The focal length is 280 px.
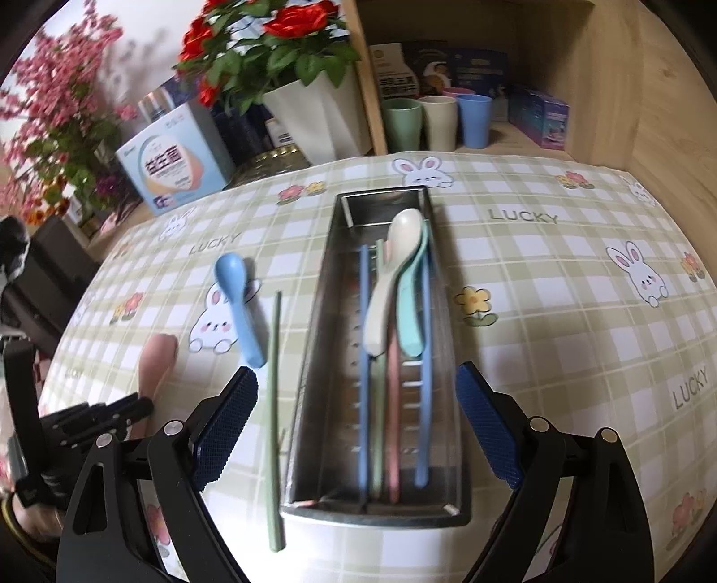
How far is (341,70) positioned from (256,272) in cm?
27.4

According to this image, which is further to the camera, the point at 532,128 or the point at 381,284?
the point at 532,128

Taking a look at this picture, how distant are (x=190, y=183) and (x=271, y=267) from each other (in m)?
0.456

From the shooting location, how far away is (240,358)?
226 millimetres

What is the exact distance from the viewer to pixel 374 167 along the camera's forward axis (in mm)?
385

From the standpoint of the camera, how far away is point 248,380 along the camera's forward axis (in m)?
0.102

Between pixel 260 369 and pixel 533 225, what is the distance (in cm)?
31.4

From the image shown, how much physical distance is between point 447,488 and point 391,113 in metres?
0.472

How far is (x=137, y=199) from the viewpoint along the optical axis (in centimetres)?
75.7

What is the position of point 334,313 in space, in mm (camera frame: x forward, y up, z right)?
(222, -12, -15)

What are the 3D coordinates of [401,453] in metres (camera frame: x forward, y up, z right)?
(0.154, -0.098, 0.030)

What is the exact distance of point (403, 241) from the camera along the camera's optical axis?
244mm

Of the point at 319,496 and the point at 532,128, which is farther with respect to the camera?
the point at 532,128

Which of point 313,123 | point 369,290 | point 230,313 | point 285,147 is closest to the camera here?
point 369,290

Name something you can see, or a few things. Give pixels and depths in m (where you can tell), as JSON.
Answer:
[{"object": "wooden shelf", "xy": [596, 80]}, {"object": "steel tray", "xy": [313, 358], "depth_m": 0.170}, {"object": "checked cloth", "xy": [559, 287], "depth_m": 0.201}]

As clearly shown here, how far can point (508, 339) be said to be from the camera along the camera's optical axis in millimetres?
186

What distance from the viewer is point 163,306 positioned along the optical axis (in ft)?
0.976

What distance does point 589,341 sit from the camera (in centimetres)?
16.2
